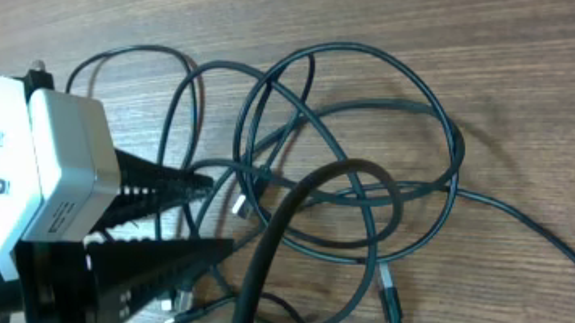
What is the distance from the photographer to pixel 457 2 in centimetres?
31.3

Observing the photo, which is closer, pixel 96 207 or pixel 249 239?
pixel 96 207

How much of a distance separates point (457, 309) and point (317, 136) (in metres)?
0.12

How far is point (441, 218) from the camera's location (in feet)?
0.91

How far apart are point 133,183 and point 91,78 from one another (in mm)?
197

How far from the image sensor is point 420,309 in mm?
272

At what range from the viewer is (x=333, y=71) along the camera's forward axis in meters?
0.33

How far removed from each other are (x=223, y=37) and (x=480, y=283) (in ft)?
0.74

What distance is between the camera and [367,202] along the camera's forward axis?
0.967 ft

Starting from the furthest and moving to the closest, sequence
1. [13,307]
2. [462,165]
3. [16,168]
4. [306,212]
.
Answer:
[306,212], [462,165], [13,307], [16,168]

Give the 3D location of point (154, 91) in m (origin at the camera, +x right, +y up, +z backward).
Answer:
(-0.097, 0.051, -0.380)

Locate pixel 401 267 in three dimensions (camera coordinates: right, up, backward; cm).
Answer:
(6.0, -5.7, -28.2)

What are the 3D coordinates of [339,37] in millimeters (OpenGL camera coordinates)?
(31, 75, -335)

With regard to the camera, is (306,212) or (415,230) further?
(306,212)

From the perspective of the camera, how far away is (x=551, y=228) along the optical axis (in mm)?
262

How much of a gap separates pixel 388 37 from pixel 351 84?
3.4 cm

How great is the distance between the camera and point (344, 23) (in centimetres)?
33.6

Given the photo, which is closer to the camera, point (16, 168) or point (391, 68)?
point (16, 168)

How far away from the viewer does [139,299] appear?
23.5cm

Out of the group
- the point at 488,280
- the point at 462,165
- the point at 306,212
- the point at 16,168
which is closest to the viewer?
the point at 16,168

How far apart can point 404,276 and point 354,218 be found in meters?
0.04

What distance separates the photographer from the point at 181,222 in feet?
1.11

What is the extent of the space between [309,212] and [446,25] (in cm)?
12.9
